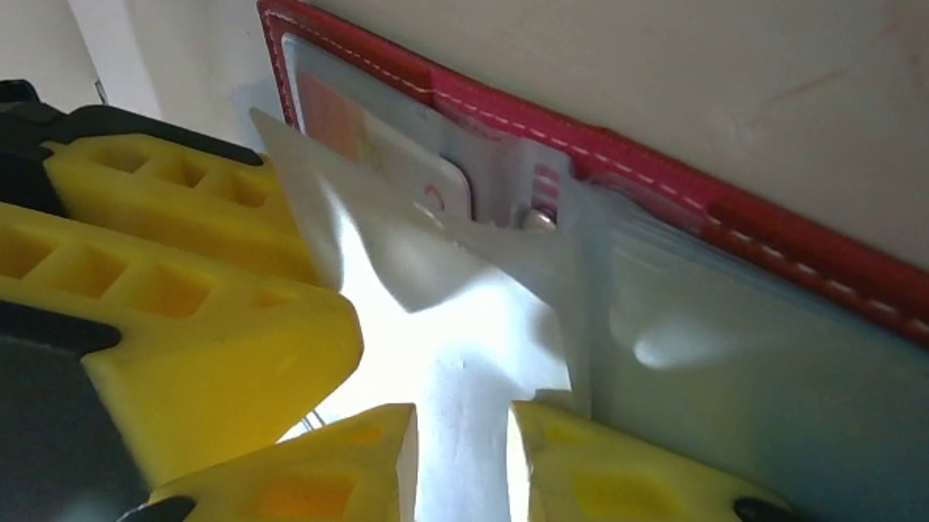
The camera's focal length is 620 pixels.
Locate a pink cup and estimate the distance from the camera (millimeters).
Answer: Not in the image.
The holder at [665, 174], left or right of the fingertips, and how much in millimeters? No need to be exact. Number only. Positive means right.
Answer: 19
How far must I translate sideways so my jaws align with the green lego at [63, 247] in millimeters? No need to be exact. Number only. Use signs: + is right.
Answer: Not in this picture.
